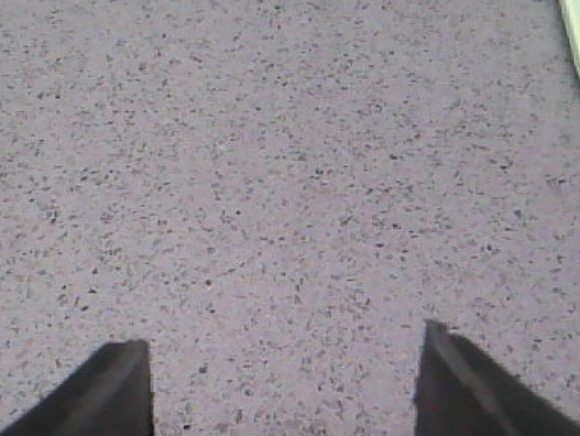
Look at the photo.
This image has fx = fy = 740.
the depth at the spot at pixel column 512, row 316? Tell me briefly. Answer: I'd say 10.4 inches.
From where this photo was taken, how far away is the spot at pixel column 371, row 46? Tell me briefly. Answer: It's roughly 13.3 inches from the lens.
The spot at pixel column 225, row 61 from the spot at pixel column 427, row 374, distance? Tell me briefly. Answer: Best guess: 9.3 inches.
Does the spot at pixel column 318, row 374 appear closer to the camera than the spot at pixel column 427, row 374 in this picture? Answer: No.
Camera-to-spot at pixel column 166, row 224 range? Tell me briefly. Answer: 10.9 inches from the camera.
Tell me how far into the scene the spot at pixel column 79, row 63 sits, measured from the camera. Tell me briefly. Answer: Roughly 12.7 inches.
The spot at pixel column 371, row 46 from the spot at pixel column 166, row 224, distance? Tell me briefly. Answer: Roughly 5.1 inches in a straight line.
Where along the depth axis is the spot at pixel column 225, row 61, counting from the camera? Tell me briefly. Answer: Around 12.9 inches.
